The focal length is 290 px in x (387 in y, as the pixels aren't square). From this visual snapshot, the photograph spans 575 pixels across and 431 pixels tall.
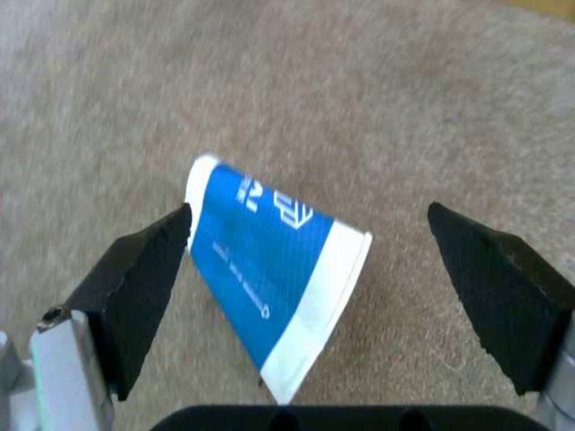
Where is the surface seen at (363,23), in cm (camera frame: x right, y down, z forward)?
(8.9, -16.8, 34.1)

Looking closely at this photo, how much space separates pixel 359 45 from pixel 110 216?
29.5 centimetres

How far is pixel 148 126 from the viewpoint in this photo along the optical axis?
306 mm

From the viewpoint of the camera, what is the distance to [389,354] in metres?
0.23

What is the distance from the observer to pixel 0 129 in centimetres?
31.6

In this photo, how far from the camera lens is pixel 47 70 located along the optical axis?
0.34 m

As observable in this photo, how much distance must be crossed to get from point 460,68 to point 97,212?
1.283 feet

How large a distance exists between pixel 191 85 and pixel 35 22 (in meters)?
0.24

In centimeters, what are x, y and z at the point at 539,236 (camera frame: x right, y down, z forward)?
(22.1, 1.5, 25.2)

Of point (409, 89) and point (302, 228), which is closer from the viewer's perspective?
point (302, 228)

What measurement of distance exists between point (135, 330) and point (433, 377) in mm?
216

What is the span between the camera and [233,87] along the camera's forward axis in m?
0.32

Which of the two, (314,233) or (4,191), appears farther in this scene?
(4,191)

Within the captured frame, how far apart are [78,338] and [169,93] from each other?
0.29m

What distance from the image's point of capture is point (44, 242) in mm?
272

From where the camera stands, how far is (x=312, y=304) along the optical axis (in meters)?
0.17

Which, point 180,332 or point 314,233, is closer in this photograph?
point 314,233

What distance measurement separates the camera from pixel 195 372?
233 millimetres

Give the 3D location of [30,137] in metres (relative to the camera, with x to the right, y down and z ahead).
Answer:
(-0.277, -0.062, 0.310)

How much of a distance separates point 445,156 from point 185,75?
282 mm

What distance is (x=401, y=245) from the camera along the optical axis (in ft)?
0.83
